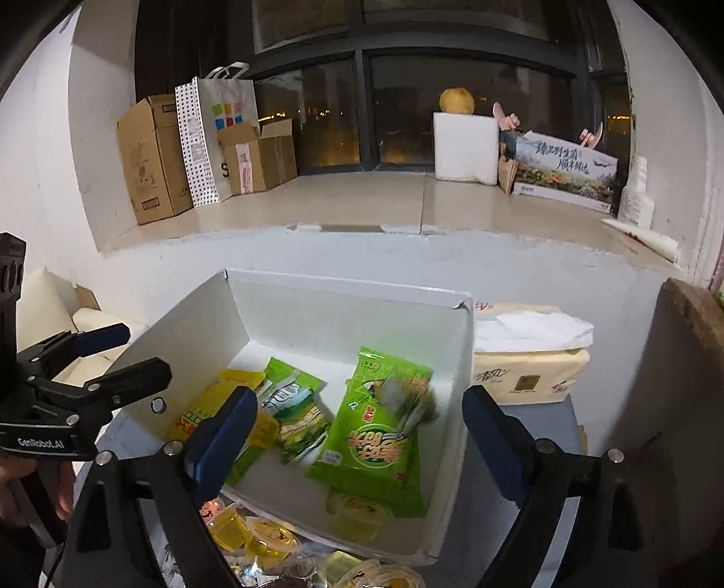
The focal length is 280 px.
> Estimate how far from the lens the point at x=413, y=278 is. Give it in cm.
I'd estimate 39.3 cm.
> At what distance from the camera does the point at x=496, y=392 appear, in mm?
Looks like 245 mm.
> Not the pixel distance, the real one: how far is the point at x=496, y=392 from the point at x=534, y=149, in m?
Roughly 0.557 m.
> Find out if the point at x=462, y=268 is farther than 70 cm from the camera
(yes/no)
No
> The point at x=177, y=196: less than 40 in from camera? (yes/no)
Yes
